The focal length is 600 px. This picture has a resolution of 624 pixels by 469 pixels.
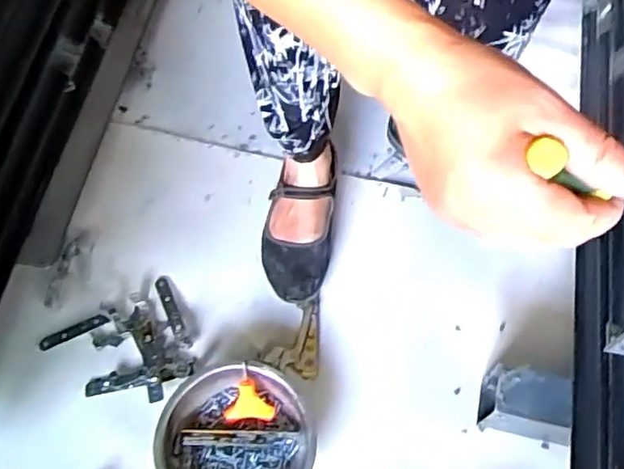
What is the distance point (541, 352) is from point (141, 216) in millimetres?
590

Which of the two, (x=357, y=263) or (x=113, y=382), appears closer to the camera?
(x=113, y=382)

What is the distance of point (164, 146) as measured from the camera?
969mm

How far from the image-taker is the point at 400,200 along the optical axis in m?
0.90

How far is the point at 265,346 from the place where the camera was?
0.81 metres

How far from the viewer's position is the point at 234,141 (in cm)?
96.6

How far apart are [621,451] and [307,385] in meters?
0.38

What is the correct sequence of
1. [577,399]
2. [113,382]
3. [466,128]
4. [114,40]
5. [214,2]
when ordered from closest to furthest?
1. [466,128]
2. [577,399]
3. [113,382]
4. [114,40]
5. [214,2]

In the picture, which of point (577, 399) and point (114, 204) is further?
point (114, 204)

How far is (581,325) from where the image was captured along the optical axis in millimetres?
684

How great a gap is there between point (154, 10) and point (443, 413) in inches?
31.56

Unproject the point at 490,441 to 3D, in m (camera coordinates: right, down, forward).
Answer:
(0.221, 0.256, 0.745)

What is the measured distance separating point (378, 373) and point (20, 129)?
0.55 metres

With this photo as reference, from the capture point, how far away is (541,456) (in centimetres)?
73.6

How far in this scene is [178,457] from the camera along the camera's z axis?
2.351ft

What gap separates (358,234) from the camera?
889 millimetres

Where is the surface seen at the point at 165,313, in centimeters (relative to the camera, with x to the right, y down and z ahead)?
(-19.9, 10.7, 82.3)

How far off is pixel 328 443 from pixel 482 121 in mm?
594

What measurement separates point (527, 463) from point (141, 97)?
0.79 m

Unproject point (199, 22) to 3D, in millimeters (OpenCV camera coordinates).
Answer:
(-198, -375, 1072)

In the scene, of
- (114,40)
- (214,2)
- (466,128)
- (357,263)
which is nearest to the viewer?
(466,128)

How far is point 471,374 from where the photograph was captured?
2.555 feet
